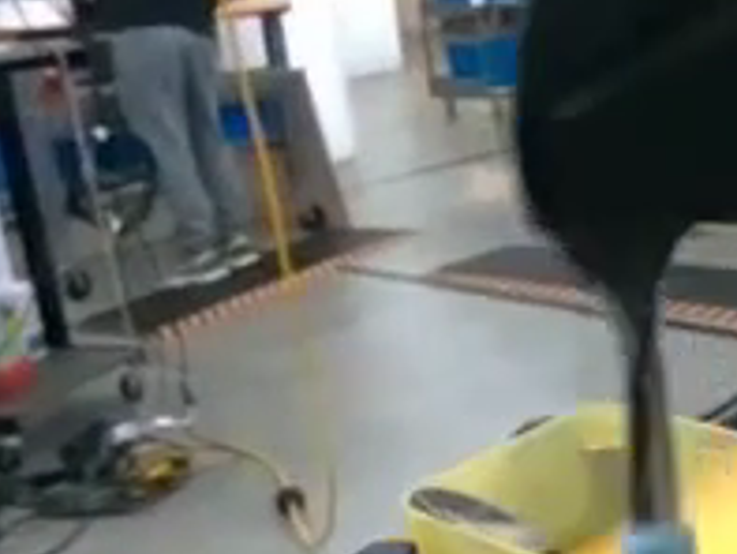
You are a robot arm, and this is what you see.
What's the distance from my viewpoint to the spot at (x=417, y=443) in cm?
297 cm
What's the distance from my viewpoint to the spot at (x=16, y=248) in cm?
377 cm
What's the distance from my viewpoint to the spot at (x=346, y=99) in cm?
577 cm
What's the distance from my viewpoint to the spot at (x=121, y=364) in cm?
361 cm
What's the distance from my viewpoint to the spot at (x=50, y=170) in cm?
367 cm
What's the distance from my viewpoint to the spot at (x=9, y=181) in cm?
356 cm
